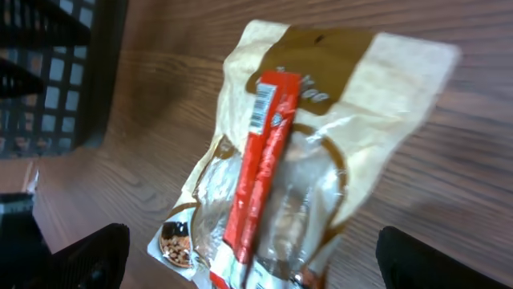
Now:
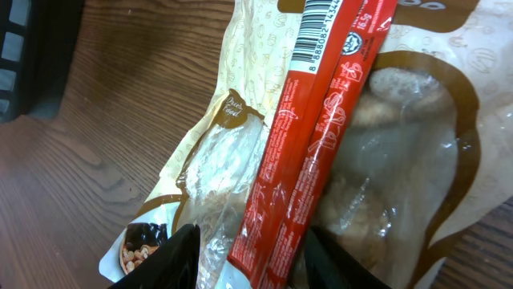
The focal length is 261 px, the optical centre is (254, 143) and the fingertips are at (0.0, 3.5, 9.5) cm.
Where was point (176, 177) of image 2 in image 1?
[192, 191]
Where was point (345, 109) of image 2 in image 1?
[274, 155]
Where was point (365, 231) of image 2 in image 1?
[290, 220]
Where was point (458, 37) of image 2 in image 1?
[325, 118]
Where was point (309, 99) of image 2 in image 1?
[257, 148]
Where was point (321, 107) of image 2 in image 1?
[261, 154]
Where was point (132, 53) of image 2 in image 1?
[156, 100]
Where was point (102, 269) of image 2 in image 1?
[149, 250]
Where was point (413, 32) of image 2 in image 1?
[307, 114]
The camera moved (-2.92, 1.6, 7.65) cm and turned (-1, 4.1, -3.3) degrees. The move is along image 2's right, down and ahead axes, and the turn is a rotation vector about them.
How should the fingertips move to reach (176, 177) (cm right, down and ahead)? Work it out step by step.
In image 1: (192, 191)
Lens distortion: small
Corrected for the turn = (192, 191) rotated by (1, -4.1, 3.3) degrees = (170, 183)
Disparity in x = 170 - 176 = -6 px, too small to triangulate
Estimated depth ~ 14.9 cm
Right of the camera = (x - centre x) * depth / focal length = (176 - 254) * 14.9 / 261 = -4.5 cm
Down from the camera = (y - centre y) * depth / focal length = (177 - 143) * 14.9 / 261 = 1.9 cm
Offset = (right, down, depth) - fingertips = (-4.5, 1.9, 14.9) - (0.0, 3.5, 9.5) = (-4.5, -1.6, 5.4) cm
Between the fingers? no
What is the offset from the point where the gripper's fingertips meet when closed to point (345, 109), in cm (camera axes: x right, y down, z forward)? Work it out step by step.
In image 1: (274, 155)
Lens distortion: small
Corrected for the turn = (274, 155) rotated by (1, -4.1, 3.3) degrees = (255, 151)
Disparity in x = 255 - 345 = -90 px
Pixels from centre = 255 - 254 = 1 px
Depth = (focal length * move right - pixels from centre * move ahead) / disparity = (261 * (-2.92) - 1 * 7.65) / (-90) = (-762.12 - 7.65) / (-90) = -769.77 / (-90) = 8.6 cm
Right of the camera = (x - centre x) * depth / focal length = (345 - 254) * 8.6 / 261 = 3.0 cm
Down from the camera = (y - centre y) * depth / focal length = (109 - 143) * 8.6 / 261 = -1.1 cm
Offset = (right, down, depth) - fingertips = (3.0, -1.1, 8.6) - (0.0, 3.5, 9.5) = (3.0, -4.6, -0.9) cm
Between the fingers? no
